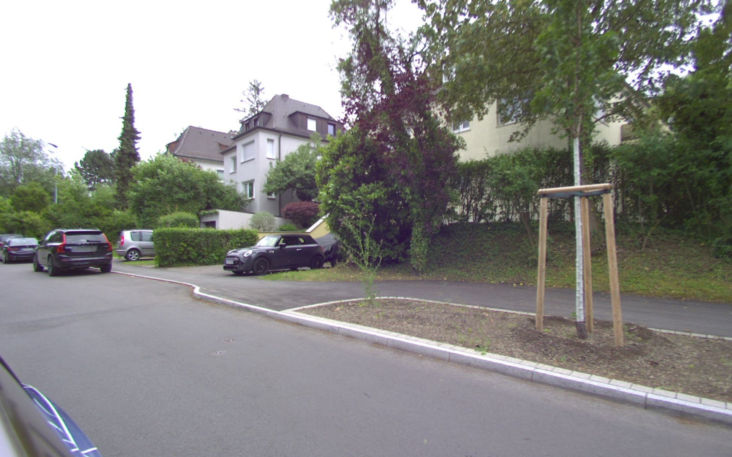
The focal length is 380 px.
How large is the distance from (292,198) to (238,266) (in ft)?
47.6

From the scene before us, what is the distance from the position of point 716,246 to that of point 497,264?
4.66 meters

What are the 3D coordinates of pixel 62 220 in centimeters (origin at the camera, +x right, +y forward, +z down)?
(-2258, 2804, -57)

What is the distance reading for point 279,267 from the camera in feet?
44.1

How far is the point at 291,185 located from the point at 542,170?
724 inches

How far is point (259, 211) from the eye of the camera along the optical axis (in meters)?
27.2

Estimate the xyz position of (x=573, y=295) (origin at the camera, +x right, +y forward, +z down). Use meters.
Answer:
(4.12, 7.64, 1.29)

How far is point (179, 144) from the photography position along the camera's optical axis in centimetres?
4057

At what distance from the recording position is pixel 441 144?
1051 cm

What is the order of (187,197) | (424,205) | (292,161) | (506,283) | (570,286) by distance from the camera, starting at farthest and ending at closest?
(292,161)
(187,197)
(424,205)
(506,283)
(570,286)

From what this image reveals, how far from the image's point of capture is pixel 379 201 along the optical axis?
37.0 ft

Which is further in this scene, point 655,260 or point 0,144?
point 0,144

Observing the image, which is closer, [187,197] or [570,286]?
[570,286]

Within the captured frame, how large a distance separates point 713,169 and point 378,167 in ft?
28.3

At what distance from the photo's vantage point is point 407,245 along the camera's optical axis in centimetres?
1332

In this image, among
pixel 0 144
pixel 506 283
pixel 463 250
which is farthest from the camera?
pixel 0 144

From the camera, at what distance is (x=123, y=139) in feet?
132

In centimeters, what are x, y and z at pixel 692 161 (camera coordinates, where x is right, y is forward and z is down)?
(788, 930, -156)

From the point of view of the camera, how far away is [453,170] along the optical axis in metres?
10.3

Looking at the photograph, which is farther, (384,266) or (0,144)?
(0,144)

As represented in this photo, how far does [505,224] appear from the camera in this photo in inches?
597

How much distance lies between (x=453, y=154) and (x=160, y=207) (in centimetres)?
1958

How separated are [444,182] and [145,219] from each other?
2045 centimetres
